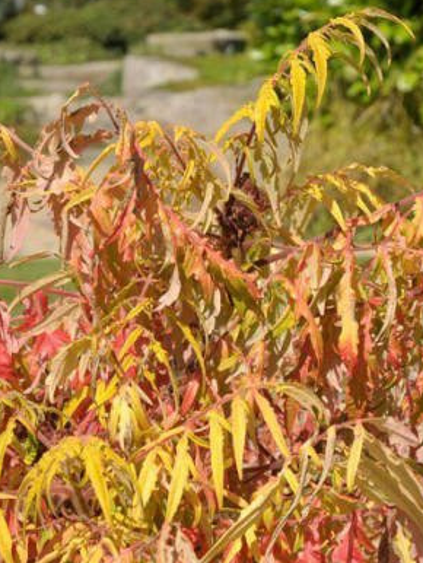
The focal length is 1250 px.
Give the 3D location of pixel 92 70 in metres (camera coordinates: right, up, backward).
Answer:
(-1.29, 2.29, -13.73)

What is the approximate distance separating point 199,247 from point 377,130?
6.44 m

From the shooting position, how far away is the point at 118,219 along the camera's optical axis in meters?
1.60

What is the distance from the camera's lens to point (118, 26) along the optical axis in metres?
15.4

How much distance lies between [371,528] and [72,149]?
2.49 feet

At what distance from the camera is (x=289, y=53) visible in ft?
5.33

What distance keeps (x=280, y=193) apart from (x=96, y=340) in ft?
1.14

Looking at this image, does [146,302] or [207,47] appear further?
[207,47]

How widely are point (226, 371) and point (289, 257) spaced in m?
0.25

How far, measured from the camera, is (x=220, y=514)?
177 cm

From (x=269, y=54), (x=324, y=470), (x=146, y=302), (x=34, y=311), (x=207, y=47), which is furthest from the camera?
(x=207, y=47)

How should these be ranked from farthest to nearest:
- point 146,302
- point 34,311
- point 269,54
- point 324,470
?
point 269,54
point 34,311
point 146,302
point 324,470

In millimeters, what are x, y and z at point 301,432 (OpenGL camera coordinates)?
(132, -223, -1843)

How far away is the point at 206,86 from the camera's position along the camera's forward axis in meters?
9.22

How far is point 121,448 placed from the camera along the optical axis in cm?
161

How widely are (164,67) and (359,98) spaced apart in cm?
386

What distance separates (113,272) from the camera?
5.47ft

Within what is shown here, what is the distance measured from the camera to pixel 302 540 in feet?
5.20

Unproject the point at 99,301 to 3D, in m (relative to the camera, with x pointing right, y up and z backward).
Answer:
(-0.15, -0.03, -1.72)

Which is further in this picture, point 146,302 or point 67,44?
point 67,44

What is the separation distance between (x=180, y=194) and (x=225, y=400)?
0.48 m

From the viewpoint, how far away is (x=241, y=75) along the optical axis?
11.1m

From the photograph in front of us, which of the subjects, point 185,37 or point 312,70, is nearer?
point 312,70
